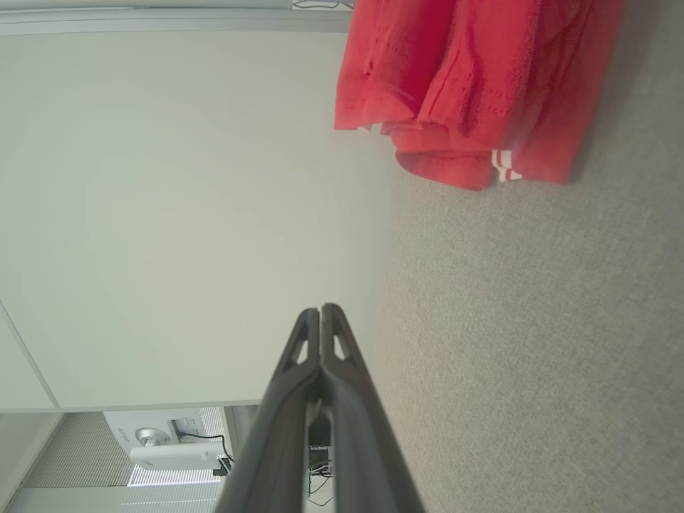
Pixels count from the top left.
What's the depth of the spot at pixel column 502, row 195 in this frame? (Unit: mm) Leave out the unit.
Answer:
215
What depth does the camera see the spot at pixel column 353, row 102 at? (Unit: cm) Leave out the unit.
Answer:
23.9
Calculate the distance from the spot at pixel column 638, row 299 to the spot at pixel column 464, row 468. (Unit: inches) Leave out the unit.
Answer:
7.3
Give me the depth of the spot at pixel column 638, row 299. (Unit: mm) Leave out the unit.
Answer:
134
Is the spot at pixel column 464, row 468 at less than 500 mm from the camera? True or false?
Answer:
true
